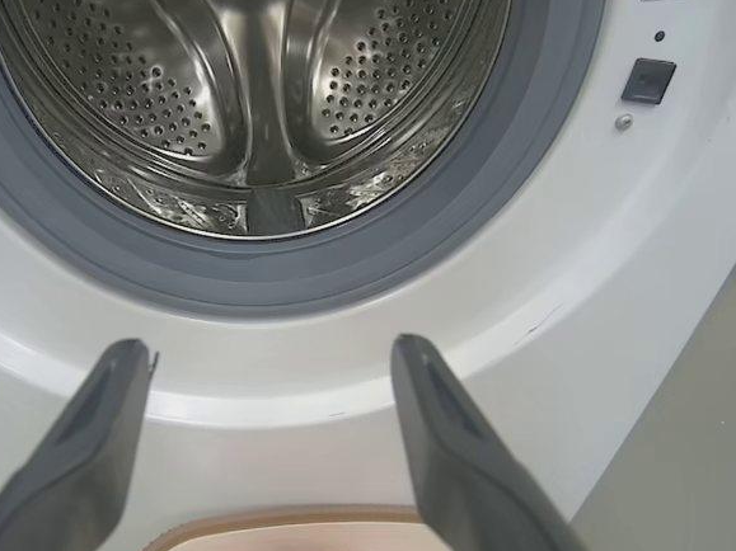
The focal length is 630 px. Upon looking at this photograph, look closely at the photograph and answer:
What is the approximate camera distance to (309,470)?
0.444 metres

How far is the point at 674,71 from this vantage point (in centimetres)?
33.4

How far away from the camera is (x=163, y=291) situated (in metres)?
0.359

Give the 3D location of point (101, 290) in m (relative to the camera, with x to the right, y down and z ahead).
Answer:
(-0.158, 0.009, 0.349)

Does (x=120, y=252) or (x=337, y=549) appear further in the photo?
(x=337, y=549)

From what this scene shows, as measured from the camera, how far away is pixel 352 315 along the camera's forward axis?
0.393 m

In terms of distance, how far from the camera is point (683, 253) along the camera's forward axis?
385 mm

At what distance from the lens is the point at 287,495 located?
0.458m

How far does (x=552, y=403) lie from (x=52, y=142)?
0.359m

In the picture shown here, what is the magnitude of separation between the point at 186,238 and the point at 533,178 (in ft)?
0.685

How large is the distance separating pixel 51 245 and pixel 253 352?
14.2cm

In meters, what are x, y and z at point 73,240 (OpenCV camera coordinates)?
(-0.164, -0.019, 0.326)

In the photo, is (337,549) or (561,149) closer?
(561,149)

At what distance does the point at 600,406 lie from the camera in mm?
454

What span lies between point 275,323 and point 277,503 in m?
0.158

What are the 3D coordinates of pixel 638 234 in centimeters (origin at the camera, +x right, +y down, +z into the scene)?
(15.0, -2.3, 37.4)

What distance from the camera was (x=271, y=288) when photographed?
372mm

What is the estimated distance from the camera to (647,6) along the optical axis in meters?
0.312

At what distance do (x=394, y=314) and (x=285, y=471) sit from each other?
14.5 cm

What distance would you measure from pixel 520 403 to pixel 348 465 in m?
0.125
